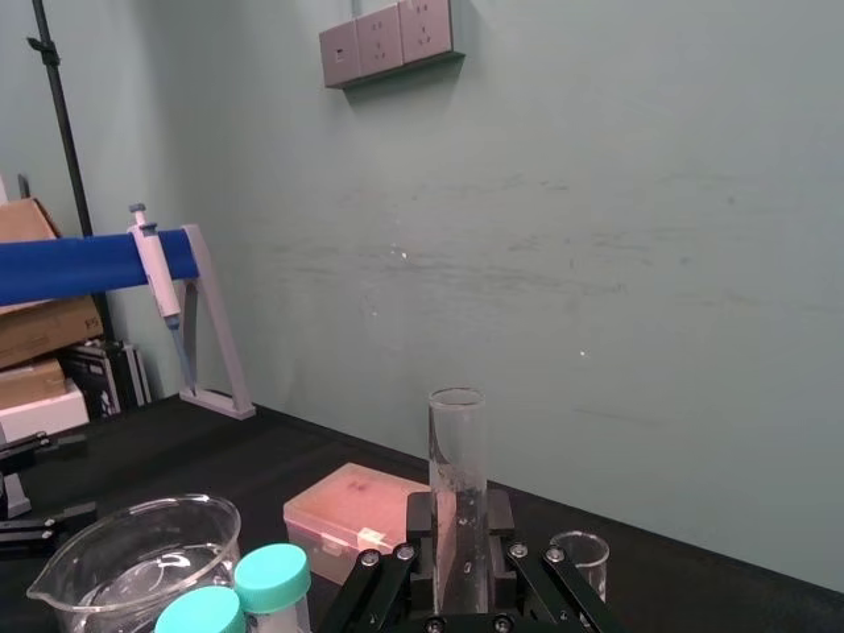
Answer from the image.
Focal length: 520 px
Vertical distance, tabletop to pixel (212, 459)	0.000m
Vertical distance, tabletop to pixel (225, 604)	0.132m
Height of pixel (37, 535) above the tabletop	0.102m
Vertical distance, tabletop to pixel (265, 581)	0.131m
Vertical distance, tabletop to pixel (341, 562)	0.030m
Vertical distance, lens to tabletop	0.301m
